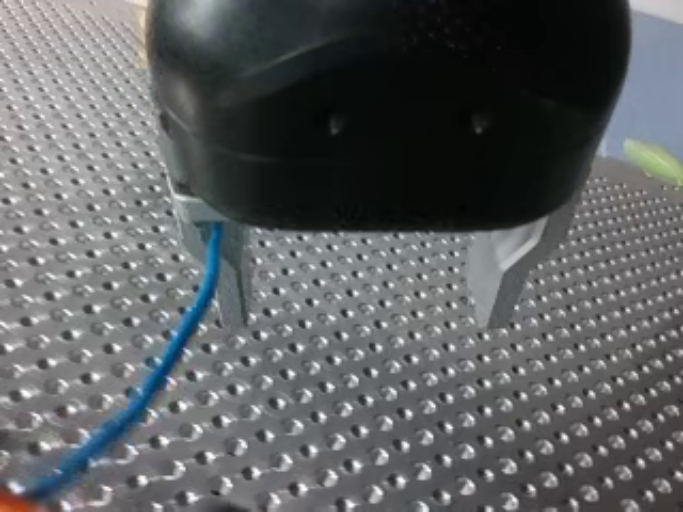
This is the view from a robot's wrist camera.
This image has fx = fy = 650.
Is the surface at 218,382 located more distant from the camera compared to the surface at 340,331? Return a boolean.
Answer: false
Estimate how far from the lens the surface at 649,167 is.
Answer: Maybe 73.0 centimetres.
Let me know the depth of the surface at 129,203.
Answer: Approximately 39.1 centimetres.
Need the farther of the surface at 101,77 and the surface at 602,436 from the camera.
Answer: The surface at 101,77 lies farther out.
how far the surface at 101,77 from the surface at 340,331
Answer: ~31.8 centimetres
